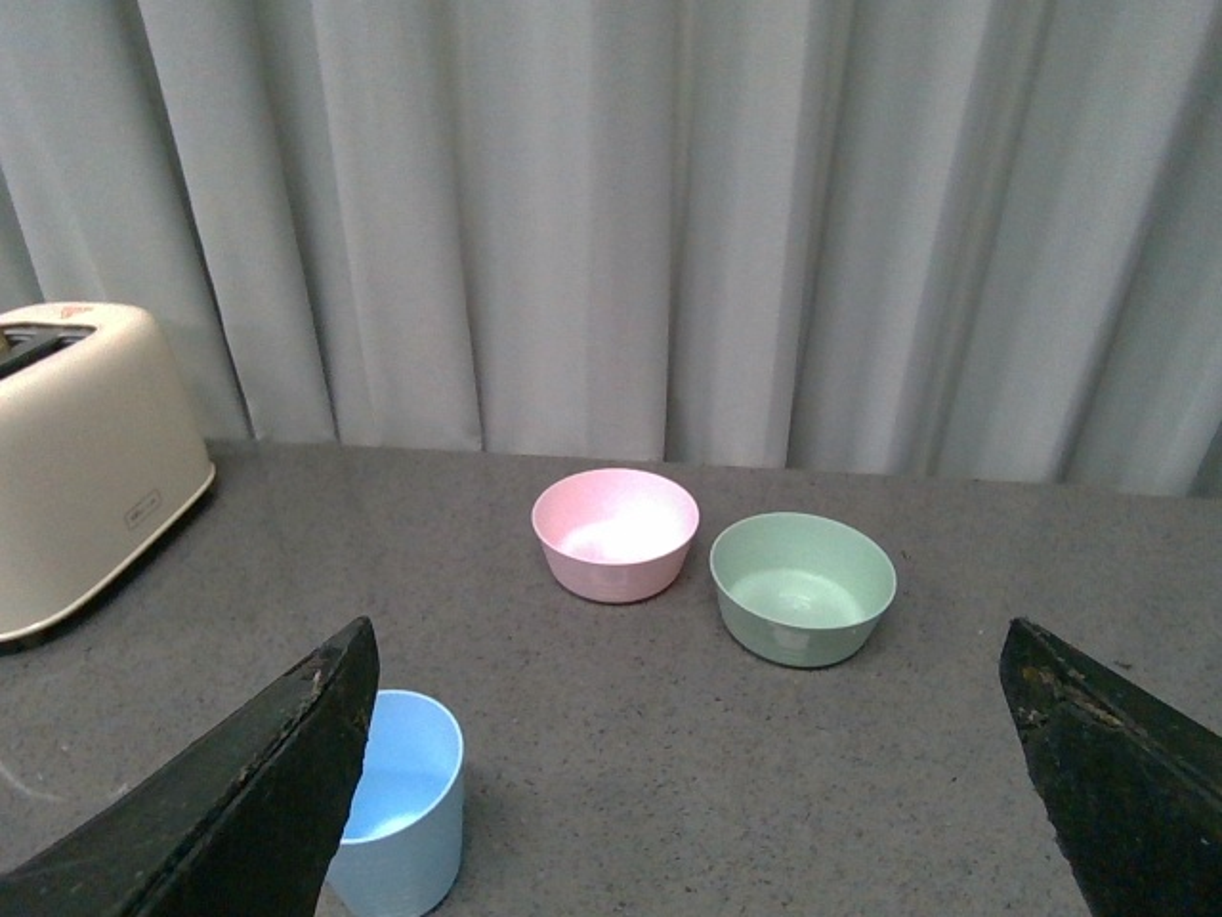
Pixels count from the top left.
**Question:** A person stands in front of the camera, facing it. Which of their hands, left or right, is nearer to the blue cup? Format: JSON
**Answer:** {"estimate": "right"}

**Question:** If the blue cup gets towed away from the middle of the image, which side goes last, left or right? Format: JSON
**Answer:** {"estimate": "right"}

